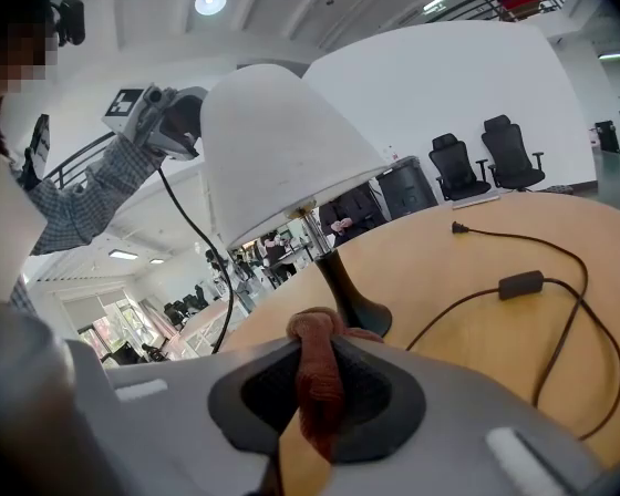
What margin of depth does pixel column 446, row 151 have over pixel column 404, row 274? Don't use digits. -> Forty-six inches.
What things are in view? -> In view are a table lamp with a white shade, a black cord with an inline switch, a round table, black office chairs, a reddish-brown item in the gripper and a person's arm in a checked sleeve.
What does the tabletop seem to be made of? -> The tabletop seems to be made of light-coloured wood or a wood-look laminate.
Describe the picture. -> A gripper holds a reddish-brown item in front of a white-shaded lamp on a round wooden-looking table, with a person holding another device on the left and office chairs in the bright room behind.
